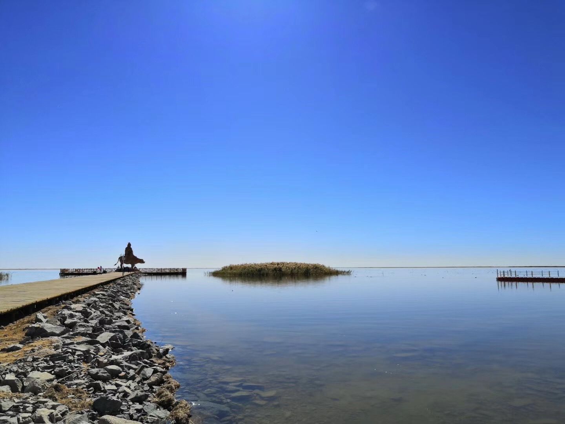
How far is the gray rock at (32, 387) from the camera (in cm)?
720.7
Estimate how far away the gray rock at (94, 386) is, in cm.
784.8
